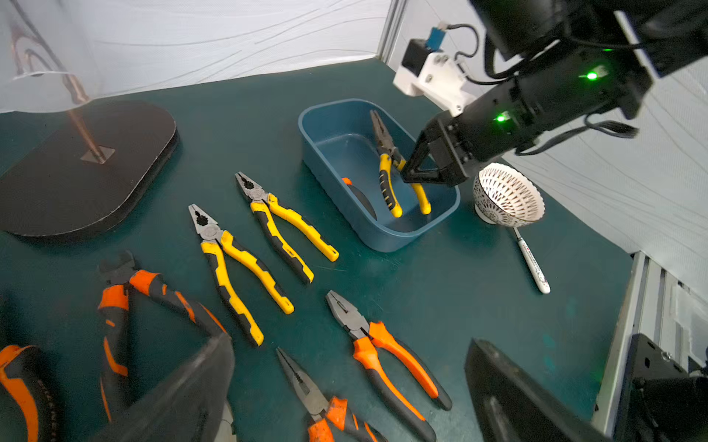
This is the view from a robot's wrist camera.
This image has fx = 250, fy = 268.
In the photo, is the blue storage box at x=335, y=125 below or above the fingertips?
above
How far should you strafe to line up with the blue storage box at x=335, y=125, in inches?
left: 1.0
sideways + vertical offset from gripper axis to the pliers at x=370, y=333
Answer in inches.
right: 0.8 / down: 5.4
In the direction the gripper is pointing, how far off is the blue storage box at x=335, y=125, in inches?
15.4
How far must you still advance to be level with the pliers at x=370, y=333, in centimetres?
11.9
